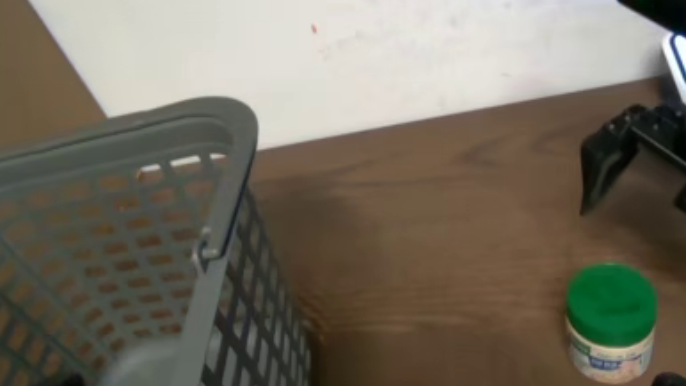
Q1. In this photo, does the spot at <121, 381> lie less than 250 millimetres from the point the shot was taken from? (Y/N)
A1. N.

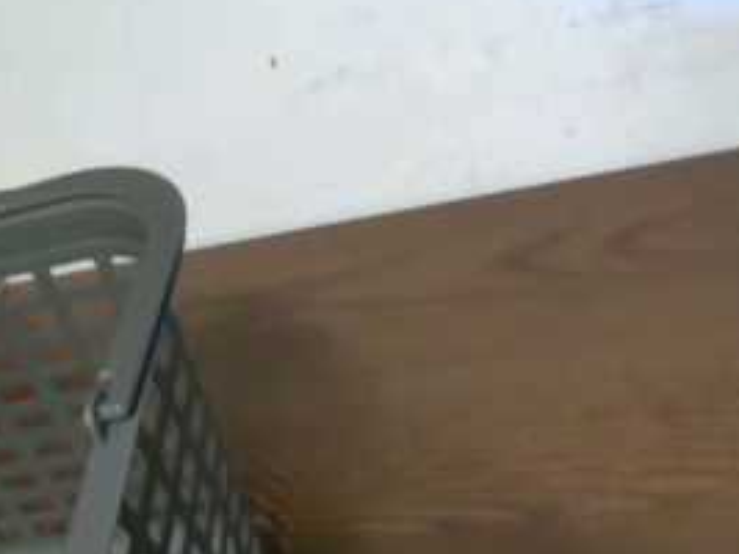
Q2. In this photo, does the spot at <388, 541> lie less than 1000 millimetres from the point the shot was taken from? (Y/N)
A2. Y.

